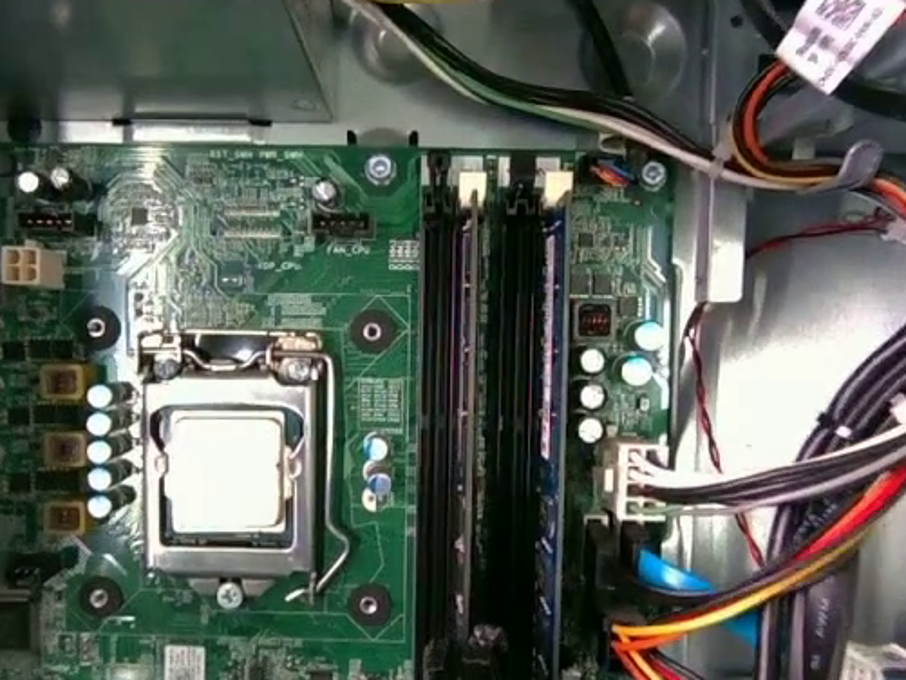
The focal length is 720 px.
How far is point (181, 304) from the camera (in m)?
0.194
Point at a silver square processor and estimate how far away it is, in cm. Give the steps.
Pixel: (225, 483)
Edges: (225, 411), (225, 534)
Span in the image = 534 - 411 = 123 px
True span ~ 3.3 cm
Depth = focal length * true span / span in the image = 720 * 3.3 / 123 = 19.3 cm
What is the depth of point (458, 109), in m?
0.199
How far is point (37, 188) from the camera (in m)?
0.184
